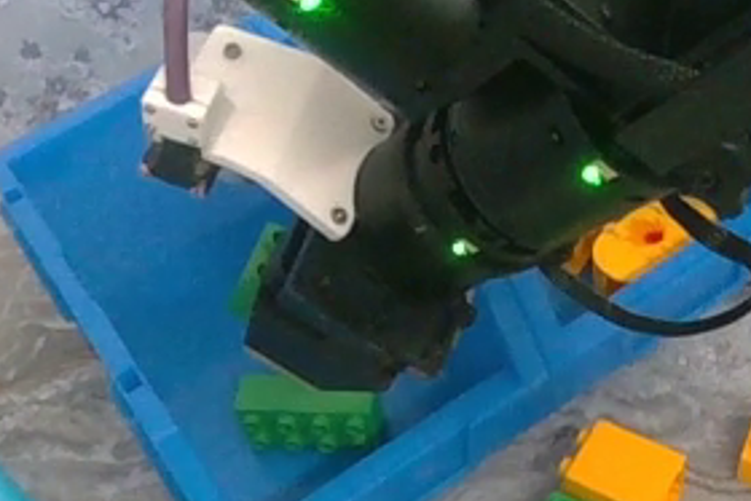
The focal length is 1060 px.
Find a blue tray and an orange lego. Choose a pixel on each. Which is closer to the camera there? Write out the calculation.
Blue tray: at (140, 261), depth ≈ 57.2 cm
Orange lego: at (618, 472), depth ≈ 42.4 cm
Comparison: 42.4 < 57.2
Closer: orange lego
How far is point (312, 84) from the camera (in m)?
0.348
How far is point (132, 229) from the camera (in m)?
0.563
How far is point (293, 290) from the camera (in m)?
0.334
